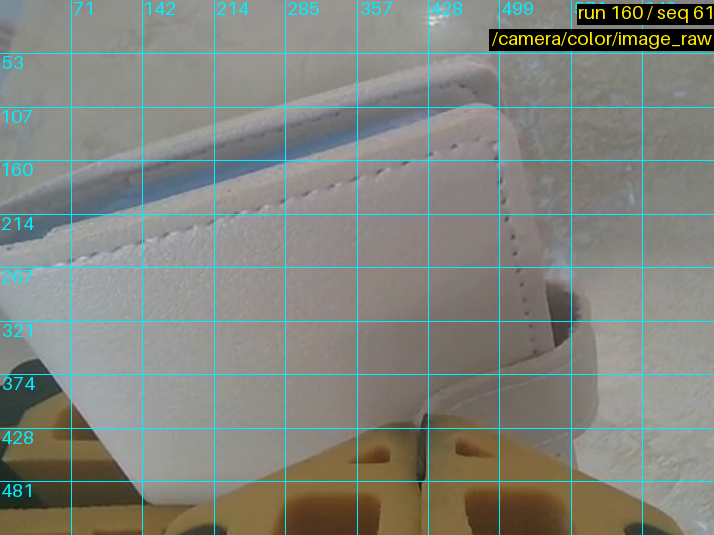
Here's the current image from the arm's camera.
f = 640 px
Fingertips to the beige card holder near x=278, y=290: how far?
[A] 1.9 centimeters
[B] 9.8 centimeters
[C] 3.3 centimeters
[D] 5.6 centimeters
C
